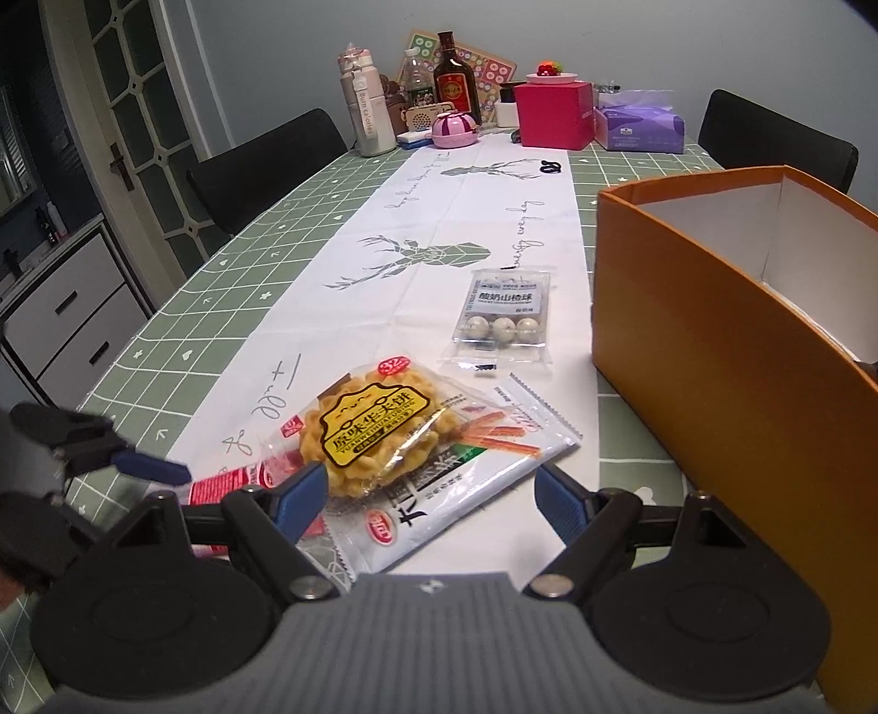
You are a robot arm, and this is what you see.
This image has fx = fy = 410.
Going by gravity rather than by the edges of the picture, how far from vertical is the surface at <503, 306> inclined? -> 86°
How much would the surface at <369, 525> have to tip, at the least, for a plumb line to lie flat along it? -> 73°
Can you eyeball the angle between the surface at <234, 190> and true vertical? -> 25°
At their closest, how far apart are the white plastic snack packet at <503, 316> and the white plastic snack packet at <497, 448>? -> 1.9 cm
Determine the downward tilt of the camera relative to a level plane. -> 41°
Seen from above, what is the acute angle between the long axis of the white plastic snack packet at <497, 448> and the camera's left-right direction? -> 31°
